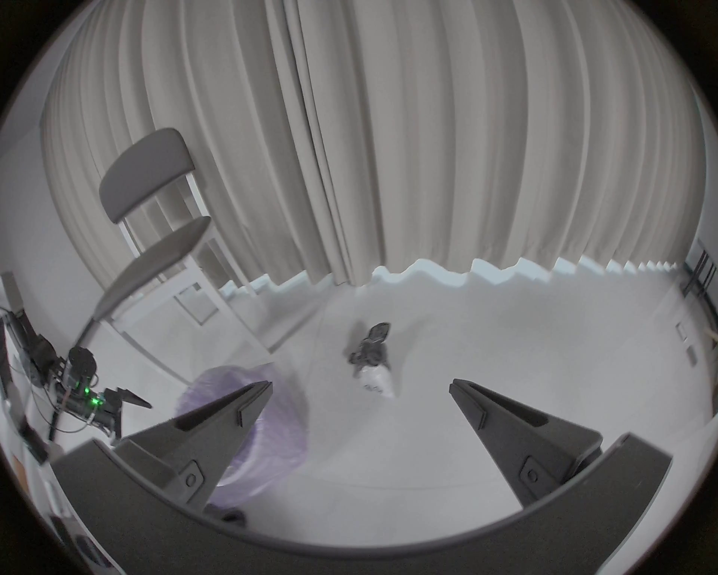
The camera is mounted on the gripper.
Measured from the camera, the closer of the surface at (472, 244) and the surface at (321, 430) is the surface at (321, 430).
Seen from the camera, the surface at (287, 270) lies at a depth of 84.8 cm.
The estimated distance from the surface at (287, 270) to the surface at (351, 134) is 61.1 cm.
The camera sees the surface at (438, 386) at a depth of 45.0 cm.
